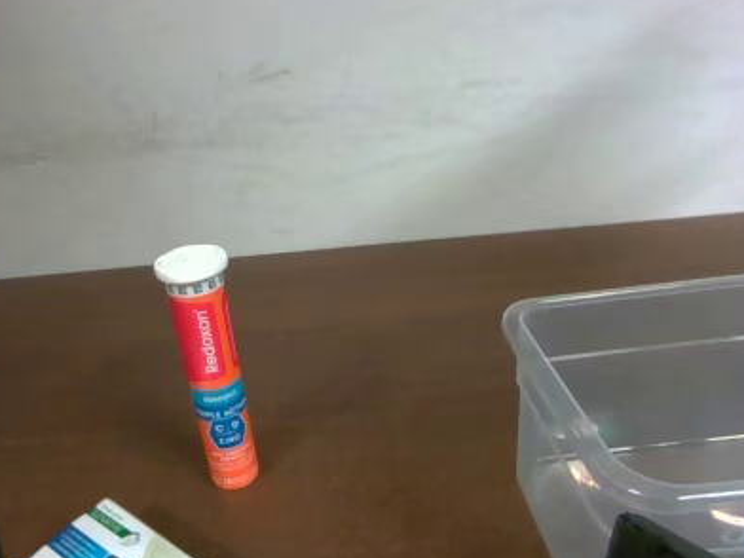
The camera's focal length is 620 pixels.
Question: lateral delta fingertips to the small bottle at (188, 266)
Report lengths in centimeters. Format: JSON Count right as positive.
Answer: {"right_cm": -5.5}

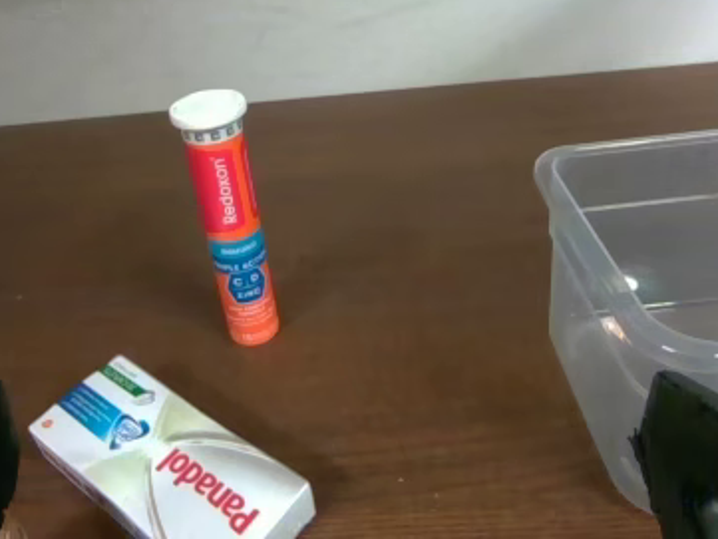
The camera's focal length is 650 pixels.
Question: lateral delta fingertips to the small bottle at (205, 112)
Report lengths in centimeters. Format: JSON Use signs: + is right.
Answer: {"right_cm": -5.4}

